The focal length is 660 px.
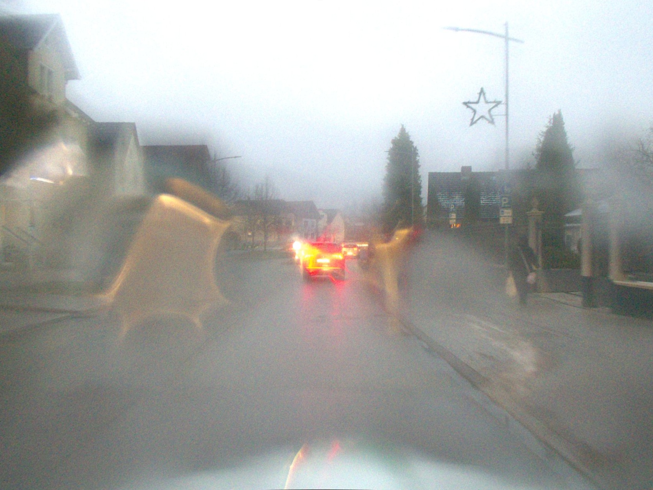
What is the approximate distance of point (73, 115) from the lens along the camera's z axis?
38.5 m

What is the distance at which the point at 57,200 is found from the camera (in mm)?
37529

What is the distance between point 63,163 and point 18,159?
60.1 feet

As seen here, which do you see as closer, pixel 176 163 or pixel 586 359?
pixel 586 359

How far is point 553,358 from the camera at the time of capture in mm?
8560

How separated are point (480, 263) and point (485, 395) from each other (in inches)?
819

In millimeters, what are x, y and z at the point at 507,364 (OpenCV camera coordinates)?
(2290, 1436, 8366)

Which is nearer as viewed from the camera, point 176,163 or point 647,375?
point 647,375

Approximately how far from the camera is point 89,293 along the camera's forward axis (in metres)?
20.1

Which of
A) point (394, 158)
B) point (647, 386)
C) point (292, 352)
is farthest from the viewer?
point (394, 158)

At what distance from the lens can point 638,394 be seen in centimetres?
643

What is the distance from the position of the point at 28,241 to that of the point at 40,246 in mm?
4330

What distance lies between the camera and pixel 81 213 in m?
40.5

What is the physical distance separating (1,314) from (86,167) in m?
28.3

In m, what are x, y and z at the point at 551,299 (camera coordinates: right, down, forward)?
(5.91, 1.37, 17.37)

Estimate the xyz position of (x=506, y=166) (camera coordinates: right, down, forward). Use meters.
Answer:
(5.93, -2.46, 21.80)

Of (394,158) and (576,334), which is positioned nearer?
(576,334)

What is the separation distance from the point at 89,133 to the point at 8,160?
22.7 metres

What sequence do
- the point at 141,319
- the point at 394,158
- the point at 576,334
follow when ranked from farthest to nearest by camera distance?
the point at 394,158, the point at 141,319, the point at 576,334

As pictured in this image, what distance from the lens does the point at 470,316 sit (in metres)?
14.3

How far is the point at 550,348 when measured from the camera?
9360 millimetres

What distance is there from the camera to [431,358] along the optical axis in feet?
30.2

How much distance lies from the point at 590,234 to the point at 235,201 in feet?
119
